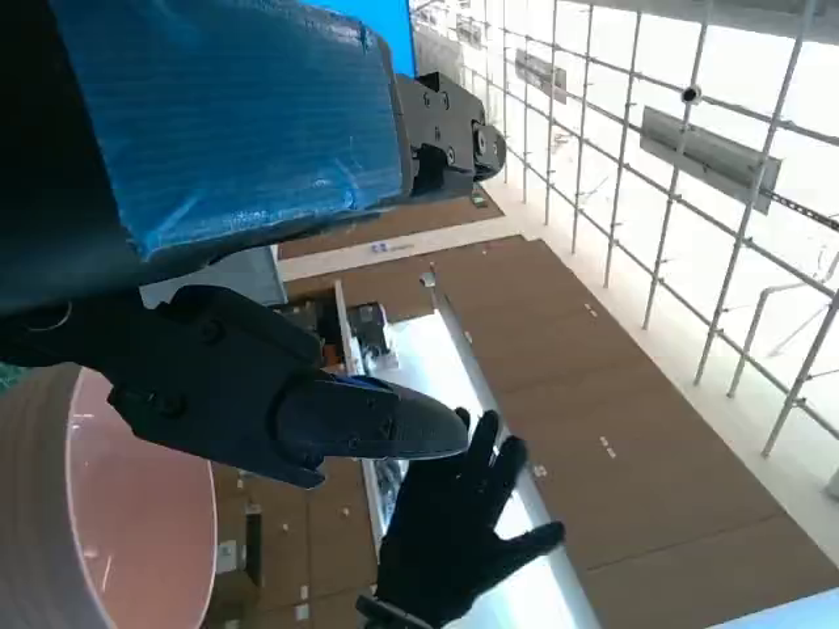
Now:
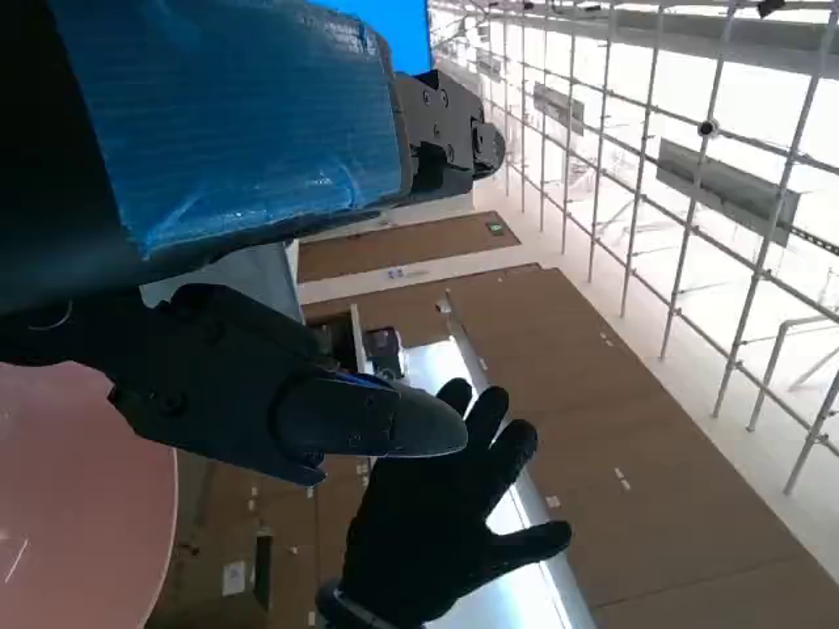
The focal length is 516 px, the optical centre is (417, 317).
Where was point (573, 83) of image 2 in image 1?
[555, 49]
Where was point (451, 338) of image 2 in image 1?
[436, 312]
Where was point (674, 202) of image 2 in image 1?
[657, 171]
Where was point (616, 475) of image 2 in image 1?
[602, 443]
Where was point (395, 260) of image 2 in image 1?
[379, 234]
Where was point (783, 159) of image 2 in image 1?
[766, 125]
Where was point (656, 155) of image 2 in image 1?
[639, 123]
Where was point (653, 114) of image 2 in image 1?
[636, 81]
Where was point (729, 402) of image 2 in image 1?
[710, 370]
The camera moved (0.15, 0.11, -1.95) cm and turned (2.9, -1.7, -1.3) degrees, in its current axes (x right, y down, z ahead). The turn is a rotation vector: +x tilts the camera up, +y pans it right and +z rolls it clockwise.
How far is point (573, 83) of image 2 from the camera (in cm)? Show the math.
Match in image 1: (555, 49)
Lens distortion: small
Without the rotation = (555, 49) rotated by (-2.9, 1.7, 1.3) degrees = (574, 83)
Parallax in x = 574 − 573 = 1 px, too small to triangulate
Depth by eye ≈ 432.5 cm
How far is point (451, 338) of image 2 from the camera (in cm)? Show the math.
Match in image 1: (436, 312)
Lens distortion: small
Without the rotation = (436, 312) rotated by (-2.9, 1.7, 1.3) degrees = (451, 339)
Parallax in y = 339 − 338 = 1 px, too small to triangulate
Depth by eye ≈ 352.2 cm
